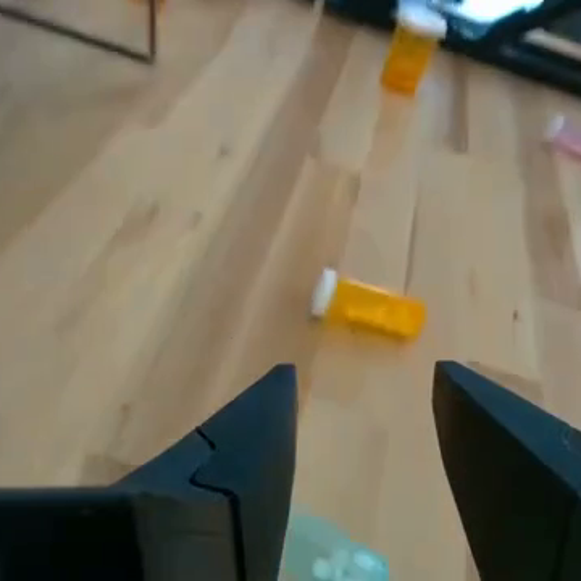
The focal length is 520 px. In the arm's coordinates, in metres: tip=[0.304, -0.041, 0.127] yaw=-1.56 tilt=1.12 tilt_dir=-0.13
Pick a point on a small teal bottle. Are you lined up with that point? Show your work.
Small teal bottle: at (323, 557)
Going straight down, the gripper lands at: (248, 569)
Gap right in the image ≈ 0.029 m
Gap up in the image ≈ 0.005 m
Image right, in the arm's axes = (cos(yaw), sin(yaw)) = (cos(-1.56), sin(-1.56)) = (0.011, -1.000)
Image up, in the arm's axes = (-sin(yaw), cos(yaw)) = (1.000, 0.011)
Move = gap right * image right + gap up * image up = 0.029 * (0.011, -1.000) + 0.005 * (1.000, 0.011) = (0.005, -0.029) m
New position = tip + move = (0.304, -0.041) + (0.005, -0.029) = (0.309, -0.070) m
Distance to move = sqrt(0.005^2 + (-0.029)^2) = 0.029 m
Lined up (within 0.02 m)? 0.029 >= 0.02, so no
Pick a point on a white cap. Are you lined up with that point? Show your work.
White cap: at (328, 281)
Going straight down, the gripper lands at: (248, 569)
Gap right in the image ≈ 0.028 m
Gap up in the image ≈ 0.143 m
Image right, in the arm's axes = (cos(yaw), sin(yaw)) = (cos(-1.56), sin(-1.56)) = (0.011, -1.000)
Image up, in the arm's axes = (-sin(yaw), cos(yaw)) = (1.000, 0.011)
Move = gap right * image right + gap up * image up = 0.028 * (0.011, -1.000) + 0.143 * (1.000, 0.011) = (0.143, -0.026) m
New position = tip + move = (0.304, -0.041) + (0.143, -0.026) = (0.447, -0.067) m
Distance to move = sqrt(0.143^2 + (-0.026)^2) = 0.145 m
Lined up (within 0.02 m)? 0.145 >= 0.02, so no
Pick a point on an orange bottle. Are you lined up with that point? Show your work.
Orange bottle: at (355, 304)
Going straight down, the gripper lands at: (248, 569)
Gap right in the image ≈ 0.044 m
Gap up in the image ≈ 0.134 m
Image right, in the arm's axes = (cos(yaw), sin(yaw)) = (cos(-1.56), sin(-1.56)) = (0.011, -1.000)
Image up, in the arm's axes = (-sin(yaw), cos(yaw)) = (1.000, 0.011)
Move = gap right * image right + gap up * image up = 0.044 * (0.011, -1.000) + 0.134 * (1.000, 0.011) = (0.134, -0.043) m
New position = tip + move = (0.304, -0.041) + (0.134, -0.043) = (0.438, -0.084) m
Distance to move = sqrt(0.134^2 + (-0.043)^2) = 0.141 m
Lined up (within 0.02 m)? 0.141 >= 0.02, so no
